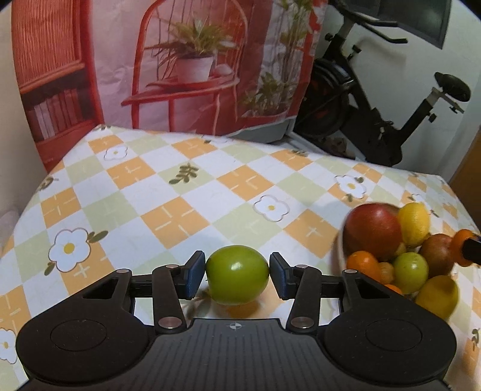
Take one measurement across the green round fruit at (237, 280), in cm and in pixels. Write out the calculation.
True size ≈ 4.4 cm
Edges: (235, 244), (240, 305)
Size in pixels = √((240 − 235)² + (305 − 244)²) = 61 px
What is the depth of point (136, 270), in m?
0.188
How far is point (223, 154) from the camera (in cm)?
33.4
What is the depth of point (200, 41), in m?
0.558
